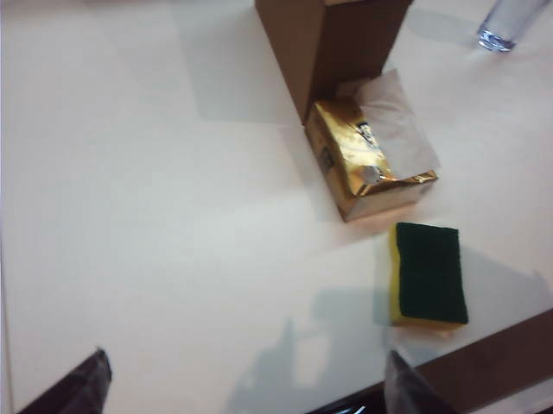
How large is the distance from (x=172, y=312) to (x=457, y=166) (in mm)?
385

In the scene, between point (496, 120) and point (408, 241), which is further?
point (496, 120)

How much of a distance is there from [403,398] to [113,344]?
35.5 centimetres

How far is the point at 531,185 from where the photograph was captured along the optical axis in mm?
503

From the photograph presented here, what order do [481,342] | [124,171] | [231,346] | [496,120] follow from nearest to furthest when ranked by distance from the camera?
[231,346]
[481,342]
[124,171]
[496,120]

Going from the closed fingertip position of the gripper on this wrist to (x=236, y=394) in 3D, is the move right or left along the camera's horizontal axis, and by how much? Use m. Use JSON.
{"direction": "left", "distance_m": 0.035}

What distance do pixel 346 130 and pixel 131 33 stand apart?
1.121 ft

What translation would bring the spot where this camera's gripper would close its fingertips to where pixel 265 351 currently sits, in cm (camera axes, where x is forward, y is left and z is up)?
(28.7, 0.9, -10.2)

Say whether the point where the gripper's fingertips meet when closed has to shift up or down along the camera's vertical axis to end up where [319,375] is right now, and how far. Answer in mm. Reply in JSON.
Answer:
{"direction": "down", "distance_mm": 123}

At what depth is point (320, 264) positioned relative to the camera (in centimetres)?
42.7

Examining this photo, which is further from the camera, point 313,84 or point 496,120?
point 496,120

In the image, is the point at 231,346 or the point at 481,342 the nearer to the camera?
the point at 231,346

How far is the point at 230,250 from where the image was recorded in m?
0.424

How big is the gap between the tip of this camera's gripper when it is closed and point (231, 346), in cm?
30.5

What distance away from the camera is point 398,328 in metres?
0.406

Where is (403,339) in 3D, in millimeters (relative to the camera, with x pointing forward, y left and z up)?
(401, -121, -134)

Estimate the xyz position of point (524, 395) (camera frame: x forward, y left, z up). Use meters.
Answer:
(0.395, -0.243, -0.190)

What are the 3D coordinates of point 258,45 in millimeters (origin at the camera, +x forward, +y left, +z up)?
(564, 36, 234)

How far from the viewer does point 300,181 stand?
47.1cm

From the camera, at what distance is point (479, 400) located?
1.278ft

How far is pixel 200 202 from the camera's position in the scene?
44.5 cm

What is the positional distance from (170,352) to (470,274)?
1.080 ft

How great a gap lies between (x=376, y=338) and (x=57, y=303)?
0.316m

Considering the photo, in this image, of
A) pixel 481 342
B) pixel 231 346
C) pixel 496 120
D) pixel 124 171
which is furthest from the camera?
pixel 496 120

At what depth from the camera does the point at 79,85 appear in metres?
0.500

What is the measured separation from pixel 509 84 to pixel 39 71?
64.9cm

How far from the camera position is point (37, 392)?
0.348 m
